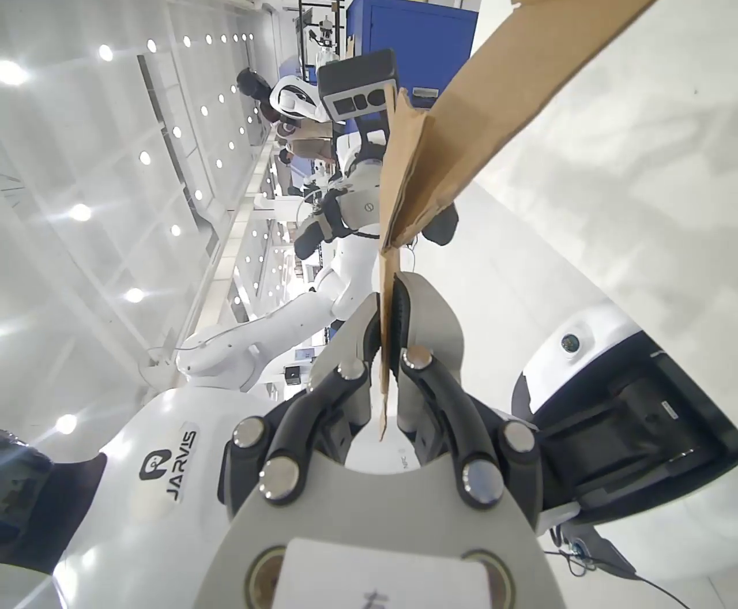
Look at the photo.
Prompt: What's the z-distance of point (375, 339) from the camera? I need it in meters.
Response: I'd estimate 0.107m.

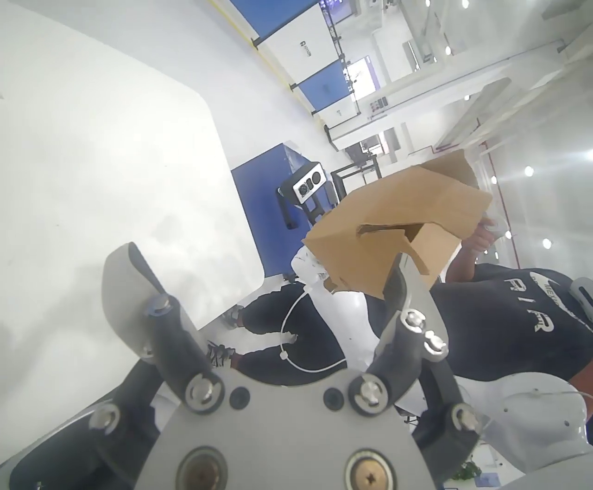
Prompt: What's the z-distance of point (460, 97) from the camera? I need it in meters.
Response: I'd estimate 4.512m.

